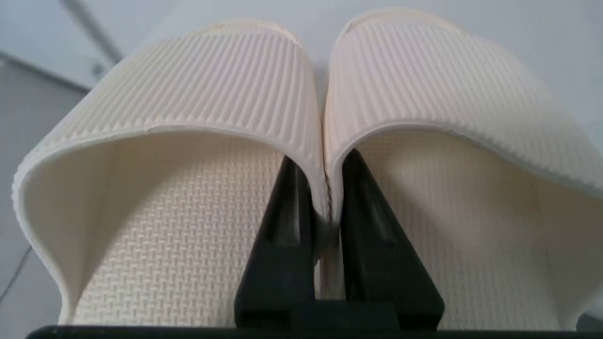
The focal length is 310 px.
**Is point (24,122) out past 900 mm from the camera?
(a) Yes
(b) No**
a

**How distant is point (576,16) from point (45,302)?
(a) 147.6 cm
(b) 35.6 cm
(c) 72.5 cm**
a

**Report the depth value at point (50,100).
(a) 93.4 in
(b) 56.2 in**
b

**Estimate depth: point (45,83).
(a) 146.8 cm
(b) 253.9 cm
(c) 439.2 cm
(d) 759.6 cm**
a

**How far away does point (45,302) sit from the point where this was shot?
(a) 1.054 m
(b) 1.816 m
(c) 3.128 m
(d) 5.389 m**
a

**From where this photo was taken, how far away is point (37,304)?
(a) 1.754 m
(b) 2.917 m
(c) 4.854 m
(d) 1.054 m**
d

